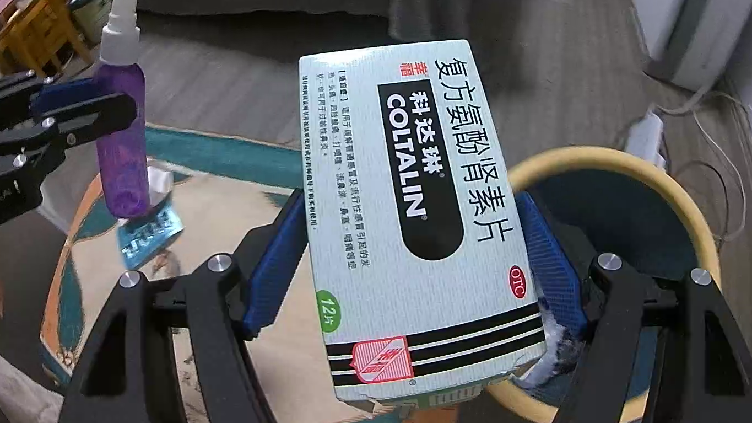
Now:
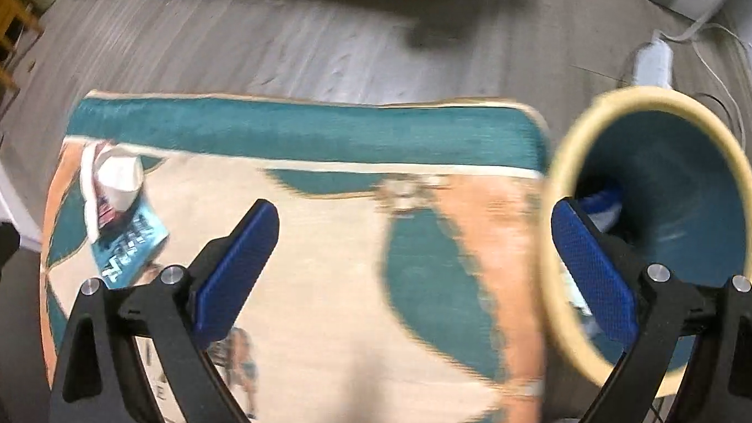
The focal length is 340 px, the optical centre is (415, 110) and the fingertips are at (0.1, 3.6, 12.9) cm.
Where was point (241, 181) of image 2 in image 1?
[247, 199]
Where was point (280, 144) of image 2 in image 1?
[284, 176]
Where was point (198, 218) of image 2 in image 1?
[210, 221]
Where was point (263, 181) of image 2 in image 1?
[262, 201]
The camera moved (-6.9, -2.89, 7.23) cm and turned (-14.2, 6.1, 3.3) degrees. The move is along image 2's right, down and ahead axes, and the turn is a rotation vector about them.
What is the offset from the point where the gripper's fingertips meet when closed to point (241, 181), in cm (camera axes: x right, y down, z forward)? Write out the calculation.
Match in image 1: (247, 199)
Lens distortion: too large to triangulate
Depth by eye ≈ 23.1 cm
Right of the camera ≈ -13.2 cm
Down from the camera ≈ 5.4 cm
From the fingertips = (right, down, depth) - fingertips = (-13.2, 5.4, 23.1) - (0.1, 3.6, 12.9) = (-13.3, 1.8, 10.2) cm
Between the fingers? no
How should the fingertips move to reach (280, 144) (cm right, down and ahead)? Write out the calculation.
Match in image 1: (284, 176)
Lens distortion: too large to triangulate
Depth by eye ≈ 24.0 cm
Right of the camera ≈ -10.1 cm
Down from the camera ≈ 2.5 cm
From the fingertips = (right, down, depth) - fingertips = (-10.1, 2.5, 24.0) - (0.1, 3.6, 12.9) = (-10.2, -1.1, 11.1) cm
Between the fingers? no
